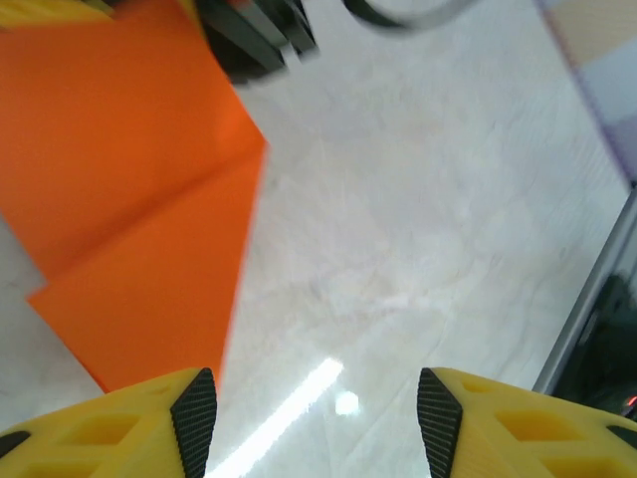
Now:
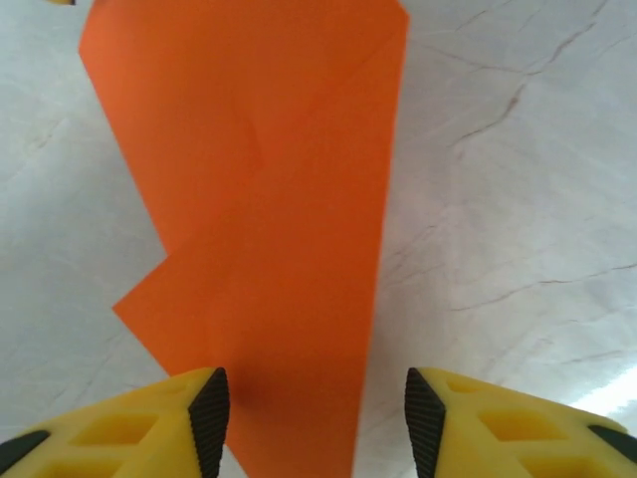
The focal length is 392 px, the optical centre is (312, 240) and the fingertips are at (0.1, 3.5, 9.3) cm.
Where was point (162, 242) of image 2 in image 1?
[32, 257]
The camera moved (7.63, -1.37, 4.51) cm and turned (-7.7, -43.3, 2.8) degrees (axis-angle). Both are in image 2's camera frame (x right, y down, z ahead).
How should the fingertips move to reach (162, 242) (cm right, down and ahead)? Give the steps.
Same point in image 1: (32, 257)
Lens distortion: small
With the camera's turn undone = (32, 257) rotated by (7.7, 43.3, -2.8) degrees = (365, 208)
Disparity in x = 365 - 162 = 203 px
Pixels from centre = 365 - 312 = 53 px
Depth = (focal length * move right - pixels from centre * move ahead) / disparity = (392 * 7.63 - 53 * 4.51) / 203 = (2990.96 - 239.03) / 203 = 2751.93 / 203 = 13.6 cm
Right of the camera = (x - centre x) * depth / focal length = (162 - 312) * 13.6 / 392 = -5.2 cm
Down from the camera = (y - centre y) * depth / focal length = (242 - 240) * 13.6 / 392 = 0.1 cm
From the fingertips = (right, down, depth) - fingertips = (-5.2, 0.1, 13.6) - (0.1, 3.5, 9.3) = (-5.3, -3.4, 4.3) cm
Between the fingers? no
